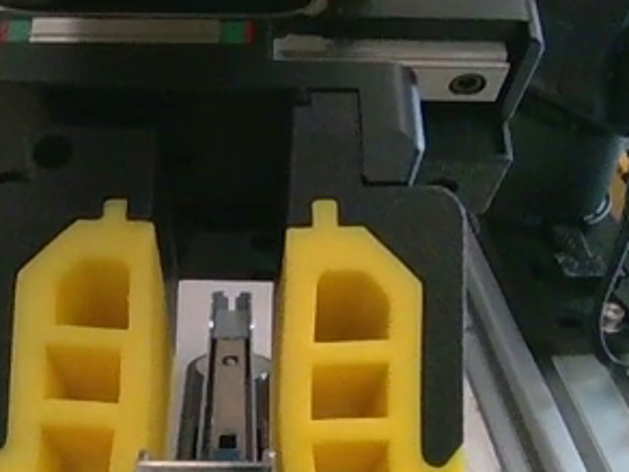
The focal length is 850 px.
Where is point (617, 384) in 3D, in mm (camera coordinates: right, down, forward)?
(124, 62, 369)

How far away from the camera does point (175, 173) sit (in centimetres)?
14.3

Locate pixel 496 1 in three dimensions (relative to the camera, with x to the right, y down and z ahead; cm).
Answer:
(2.9, -3.8, 14.1)

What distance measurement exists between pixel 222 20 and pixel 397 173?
3.4cm

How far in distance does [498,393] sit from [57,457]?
0.28 meters

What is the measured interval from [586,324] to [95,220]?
0.30 metres

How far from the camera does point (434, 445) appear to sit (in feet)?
0.39

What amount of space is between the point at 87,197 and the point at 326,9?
0.05 meters

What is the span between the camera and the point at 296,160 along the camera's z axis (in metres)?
0.12

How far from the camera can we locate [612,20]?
33.9 centimetres

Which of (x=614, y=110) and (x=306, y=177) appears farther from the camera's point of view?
(x=614, y=110)

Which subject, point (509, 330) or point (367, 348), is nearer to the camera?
point (367, 348)

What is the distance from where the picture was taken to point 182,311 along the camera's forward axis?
36.6cm

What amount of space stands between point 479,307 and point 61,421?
1.005ft

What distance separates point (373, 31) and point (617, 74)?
245mm

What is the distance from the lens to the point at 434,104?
151 mm

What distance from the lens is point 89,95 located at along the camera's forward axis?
0.12 m

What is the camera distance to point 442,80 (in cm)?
14.1

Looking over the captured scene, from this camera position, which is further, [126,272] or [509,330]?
[509,330]

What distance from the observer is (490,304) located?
0.40m

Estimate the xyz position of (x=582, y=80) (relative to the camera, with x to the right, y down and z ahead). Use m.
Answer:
(0.107, -0.063, 0.355)
